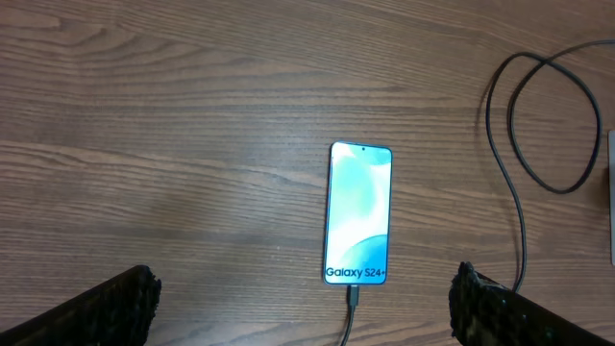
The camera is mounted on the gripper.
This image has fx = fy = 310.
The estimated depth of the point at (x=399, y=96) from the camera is 38.5 cm.
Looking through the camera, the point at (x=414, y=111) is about 38.9 cm away.
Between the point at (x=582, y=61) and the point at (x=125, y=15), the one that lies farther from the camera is the point at (x=582, y=61).
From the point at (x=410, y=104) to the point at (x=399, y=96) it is 1.8 cm.
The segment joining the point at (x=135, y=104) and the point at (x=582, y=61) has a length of 62.0 cm.
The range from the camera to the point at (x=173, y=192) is 31.2 cm.
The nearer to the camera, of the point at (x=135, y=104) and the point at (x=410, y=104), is the point at (x=135, y=104).
